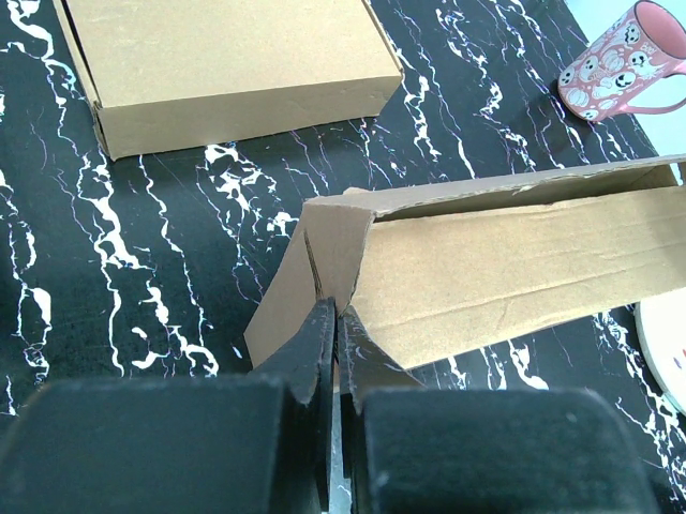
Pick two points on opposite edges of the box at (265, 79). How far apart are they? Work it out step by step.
True size ~ 25.8 cm
Edge pixels: (80, 79), (400, 79)
Size in pixels = 400 - 80 = 320 px
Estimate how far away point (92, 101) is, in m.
0.275
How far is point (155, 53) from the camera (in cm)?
30.4
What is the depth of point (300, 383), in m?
0.078
